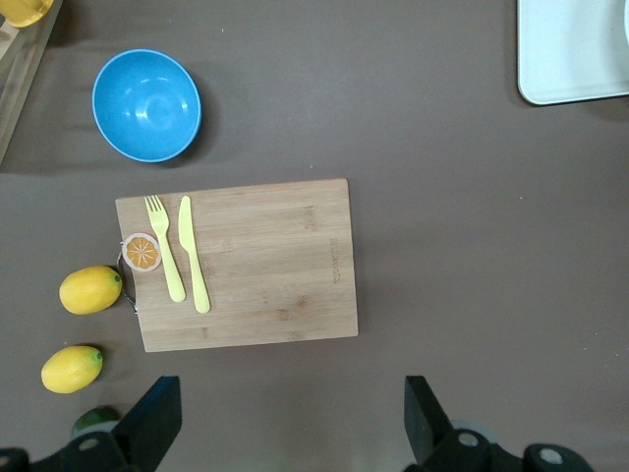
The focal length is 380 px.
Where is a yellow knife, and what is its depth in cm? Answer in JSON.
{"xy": [187, 231], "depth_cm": 54.5}
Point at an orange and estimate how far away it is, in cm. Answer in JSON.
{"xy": [141, 248], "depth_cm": 54.9}
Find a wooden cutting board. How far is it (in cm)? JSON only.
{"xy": [273, 243], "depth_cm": 55.0}
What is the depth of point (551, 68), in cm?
51.4
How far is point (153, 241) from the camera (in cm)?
54.7
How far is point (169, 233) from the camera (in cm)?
54.6
